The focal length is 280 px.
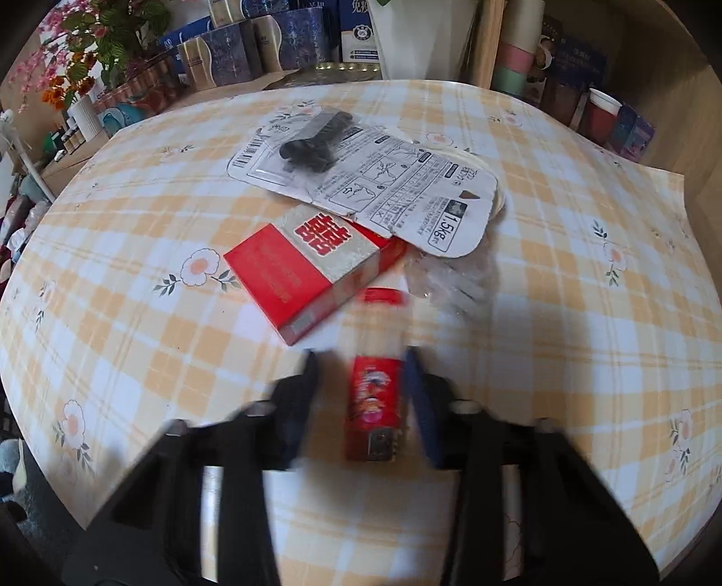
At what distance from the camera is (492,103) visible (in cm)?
29.5

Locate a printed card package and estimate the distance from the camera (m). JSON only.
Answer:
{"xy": [397, 193], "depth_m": 0.139}

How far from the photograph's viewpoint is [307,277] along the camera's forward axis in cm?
12.6

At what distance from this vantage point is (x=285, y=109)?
0.928 ft

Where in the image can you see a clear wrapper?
(456, 280)

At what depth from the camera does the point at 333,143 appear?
16.2cm

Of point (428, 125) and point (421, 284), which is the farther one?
point (428, 125)

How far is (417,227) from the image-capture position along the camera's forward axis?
4.87 inches

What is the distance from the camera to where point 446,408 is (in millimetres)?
79

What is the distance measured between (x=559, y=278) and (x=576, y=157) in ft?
0.73

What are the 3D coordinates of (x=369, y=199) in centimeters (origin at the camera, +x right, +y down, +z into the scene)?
(0.4, -4.5, 13.4)

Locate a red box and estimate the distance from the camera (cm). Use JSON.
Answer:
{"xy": [307, 266], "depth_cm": 12.9}

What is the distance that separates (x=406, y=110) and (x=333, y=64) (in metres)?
0.38

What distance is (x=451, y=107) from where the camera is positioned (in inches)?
11.16

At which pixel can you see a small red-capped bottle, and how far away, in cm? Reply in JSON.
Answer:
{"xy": [377, 397], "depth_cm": 11.1}

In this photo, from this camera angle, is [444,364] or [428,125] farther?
[428,125]

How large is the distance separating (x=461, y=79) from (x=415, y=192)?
0.38 m

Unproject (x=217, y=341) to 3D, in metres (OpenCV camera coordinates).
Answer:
(-0.078, 0.029, 0.134)

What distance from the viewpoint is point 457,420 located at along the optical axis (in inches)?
2.89

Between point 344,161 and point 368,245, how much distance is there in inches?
2.31

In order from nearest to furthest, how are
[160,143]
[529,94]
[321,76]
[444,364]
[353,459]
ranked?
[353,459] < [444,364] < [160,143] < [529,94] < [321,76]
